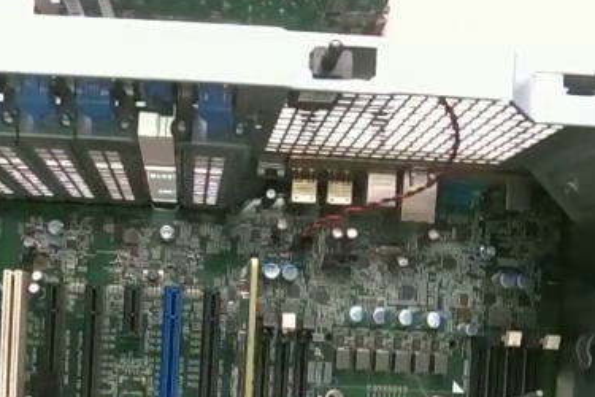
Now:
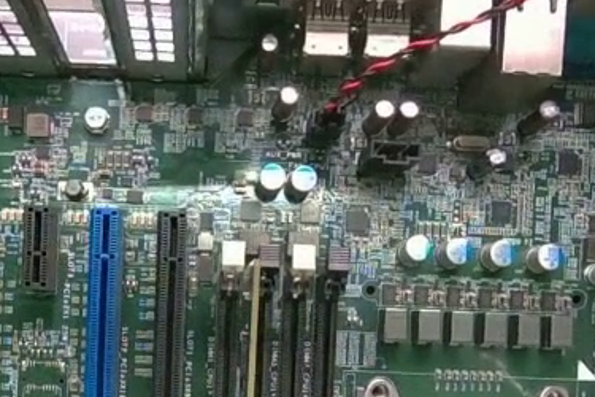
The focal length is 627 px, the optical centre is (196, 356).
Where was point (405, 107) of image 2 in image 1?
[349, 231]
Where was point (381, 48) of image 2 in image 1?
[336, 200]
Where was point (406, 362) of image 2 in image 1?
[350, 381]
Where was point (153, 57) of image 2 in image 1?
[203, 201]
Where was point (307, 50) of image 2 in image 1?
[292, 199]
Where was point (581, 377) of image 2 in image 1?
[454, 390]
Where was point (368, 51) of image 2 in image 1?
[328, 201]
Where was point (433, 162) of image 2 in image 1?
[368, 261]
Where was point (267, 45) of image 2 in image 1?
[269, 194]
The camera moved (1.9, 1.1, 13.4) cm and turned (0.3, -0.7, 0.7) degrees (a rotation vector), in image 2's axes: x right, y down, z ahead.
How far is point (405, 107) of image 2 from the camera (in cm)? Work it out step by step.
In image 1: (349, 231)
Lens distortion: small
Corrected for the turn = (349, 231) rotated by (-0.3, 0.7, -0.7) degrees = (355, 232)
Parallax in y = 232 - 107 = 125 px
Pixels from centre = 232 - 356 = -124 px
Depth = (focal length · move down - pixels from centre · move ahead) / parallax = (627 · 1.1 - (-124) · 13.4) / 125 = (689.7 - (-1661.6)) / 125 = 2351.3 / 125 = 18.8 cm
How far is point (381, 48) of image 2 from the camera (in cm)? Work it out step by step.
In image 1: (336, 200)
Lens distortion: small
Corrected for the turn = (336, 200) rotated by (-0.3, 0.7, -0.7) degrees = (342, 201)
Parallax in y = 201 - 48 = 153 px
Pixels from centre = 201 - 356 = -155 px
Depth = (focal length · move down - pixels from centre · move ahead) / parallax = (627 · 1.1 - (-155) · 13.4) / 153 = (689.7 - (-2077)) / 153 = 2766.7 / 153 = 18.1 cm
